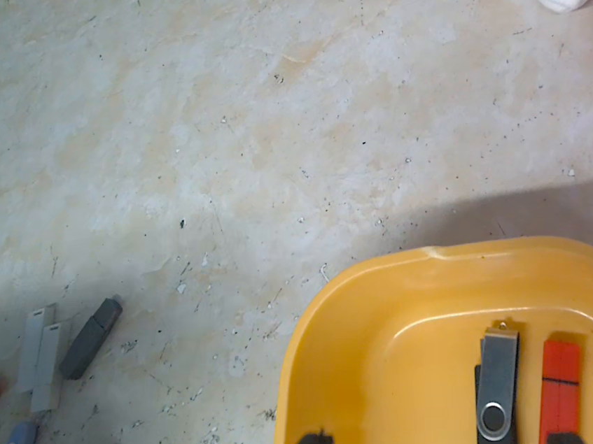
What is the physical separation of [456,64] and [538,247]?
0.16 metres

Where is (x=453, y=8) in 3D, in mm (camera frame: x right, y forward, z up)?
(108, 303, 139)

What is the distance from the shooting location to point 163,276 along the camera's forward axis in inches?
14.84

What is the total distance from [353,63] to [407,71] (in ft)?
0.15

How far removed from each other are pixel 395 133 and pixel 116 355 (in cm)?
24.5

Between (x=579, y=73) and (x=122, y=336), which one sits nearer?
(x=579, y=73)

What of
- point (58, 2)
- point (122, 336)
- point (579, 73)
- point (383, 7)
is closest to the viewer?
point (579, 73)

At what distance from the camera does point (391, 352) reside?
25.7cm

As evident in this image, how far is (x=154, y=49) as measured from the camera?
0.48 metres

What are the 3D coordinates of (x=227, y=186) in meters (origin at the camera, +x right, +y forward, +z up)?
(-0.046, 0.369, 0.025)

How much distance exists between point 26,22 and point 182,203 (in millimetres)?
382

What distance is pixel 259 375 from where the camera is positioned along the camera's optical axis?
30.6 centimetres

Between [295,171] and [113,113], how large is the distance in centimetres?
21.9

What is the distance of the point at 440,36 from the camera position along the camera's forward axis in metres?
0.30

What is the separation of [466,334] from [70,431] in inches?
11.34

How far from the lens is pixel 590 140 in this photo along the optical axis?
0.23 metres

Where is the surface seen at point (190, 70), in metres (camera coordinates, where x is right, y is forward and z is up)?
(-0.085, 0.436, 0.123)

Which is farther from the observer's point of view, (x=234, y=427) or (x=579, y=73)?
(x=234, y=427)

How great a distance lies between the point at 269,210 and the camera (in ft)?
1.11

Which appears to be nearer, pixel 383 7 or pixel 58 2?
pixel 383 7

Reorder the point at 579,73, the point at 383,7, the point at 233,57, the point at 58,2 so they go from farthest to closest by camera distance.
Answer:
1. the point at 58,2
2. the point at 233,57
3. the point at 383,7
4. the point at 579,73

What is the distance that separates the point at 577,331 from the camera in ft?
0.67

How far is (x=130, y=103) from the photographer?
1.531ft
